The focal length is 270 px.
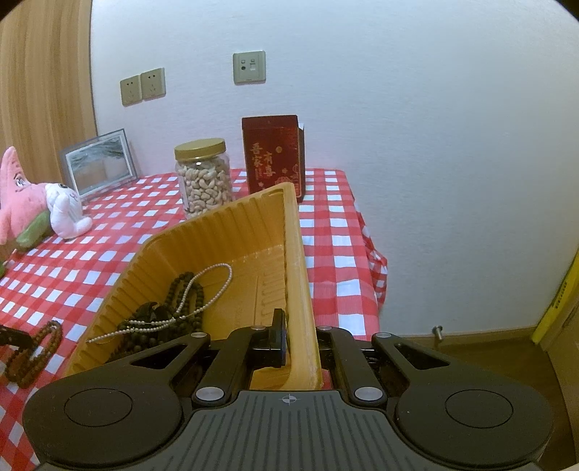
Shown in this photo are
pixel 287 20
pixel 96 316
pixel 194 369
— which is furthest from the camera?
pixel 287 20

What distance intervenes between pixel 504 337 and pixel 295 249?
1.434m

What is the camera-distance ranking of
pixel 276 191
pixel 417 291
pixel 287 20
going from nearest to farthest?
1. pixel 276 191
2. pixel 287 20
3. pixel 417 291

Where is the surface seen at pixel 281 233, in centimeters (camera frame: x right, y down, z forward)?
(-0.8, -2.0, 29.5)

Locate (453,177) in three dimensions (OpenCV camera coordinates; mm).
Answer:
(479, -214, 664)

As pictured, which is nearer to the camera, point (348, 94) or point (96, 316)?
point (96, 316)

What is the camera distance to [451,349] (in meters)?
1.028

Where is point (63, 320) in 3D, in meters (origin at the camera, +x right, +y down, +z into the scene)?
(-0.304, 0.093, 0.261)

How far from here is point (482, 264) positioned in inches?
31.56

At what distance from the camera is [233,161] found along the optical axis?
2.364 ft

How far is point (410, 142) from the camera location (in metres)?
0.634

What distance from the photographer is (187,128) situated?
675 mm

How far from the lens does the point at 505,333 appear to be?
0.980 metres

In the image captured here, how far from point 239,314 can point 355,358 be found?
0.170 m

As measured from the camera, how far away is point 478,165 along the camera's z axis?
0.628 metres

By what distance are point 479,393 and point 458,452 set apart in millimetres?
21

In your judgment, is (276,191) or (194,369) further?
(276,191)

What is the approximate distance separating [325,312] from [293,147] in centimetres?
30.4

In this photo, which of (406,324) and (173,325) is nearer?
(173,325)

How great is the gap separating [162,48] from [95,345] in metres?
0.778

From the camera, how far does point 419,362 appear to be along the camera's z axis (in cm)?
7.0

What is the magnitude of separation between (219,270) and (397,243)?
64.6 cm

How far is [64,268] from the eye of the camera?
358mm
